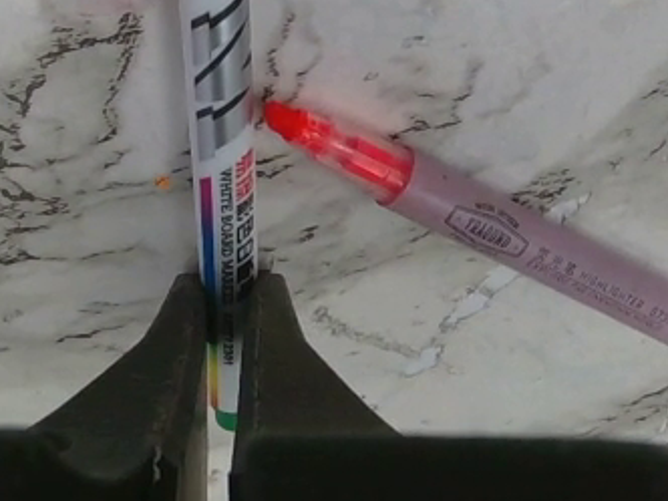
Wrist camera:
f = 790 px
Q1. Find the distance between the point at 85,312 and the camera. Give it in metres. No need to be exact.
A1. Around 0.15 m

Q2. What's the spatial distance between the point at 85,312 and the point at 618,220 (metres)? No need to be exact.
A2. Around 0.10 m

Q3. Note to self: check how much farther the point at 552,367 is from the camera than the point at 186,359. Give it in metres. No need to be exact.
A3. Around 0.08 m

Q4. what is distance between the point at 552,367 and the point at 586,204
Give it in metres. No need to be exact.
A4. Around 0.05 m

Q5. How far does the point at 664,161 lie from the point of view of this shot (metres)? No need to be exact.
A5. Around 0.15 m

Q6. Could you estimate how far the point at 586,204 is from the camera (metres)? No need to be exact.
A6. Around 0.15 m

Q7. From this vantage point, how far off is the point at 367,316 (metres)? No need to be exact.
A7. Around 0.16 m

